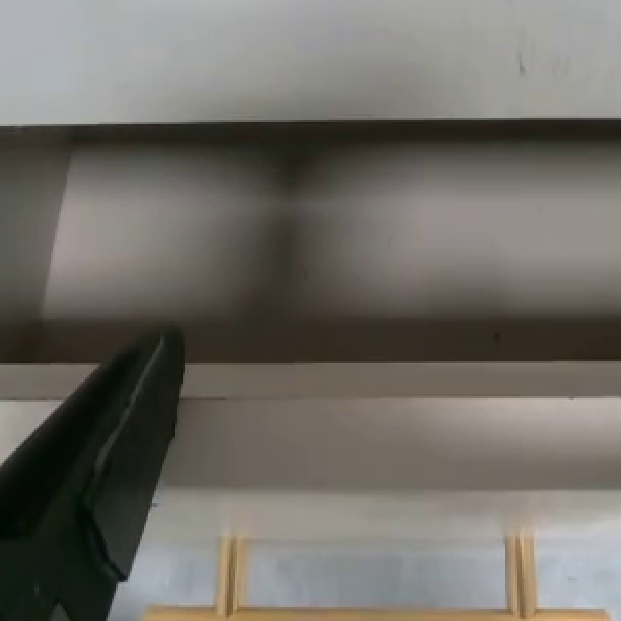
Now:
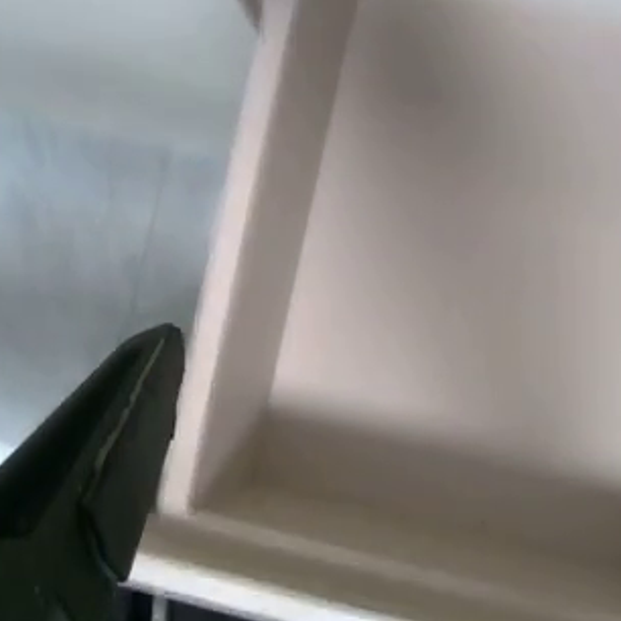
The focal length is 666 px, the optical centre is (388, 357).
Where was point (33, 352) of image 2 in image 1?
out of view
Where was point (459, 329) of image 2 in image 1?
out of view
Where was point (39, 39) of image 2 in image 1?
out of view
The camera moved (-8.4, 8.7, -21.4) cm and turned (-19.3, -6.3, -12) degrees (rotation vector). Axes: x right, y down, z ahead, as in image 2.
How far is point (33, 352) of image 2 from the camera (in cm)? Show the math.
Same point in image 1: out of view, so can't triangulate
Depth by eye ≈ 90.1 cm
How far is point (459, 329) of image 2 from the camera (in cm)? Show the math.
Same point in image 1: out of view, so can't triangulate
Depth by eye ≈ 50.4 cm
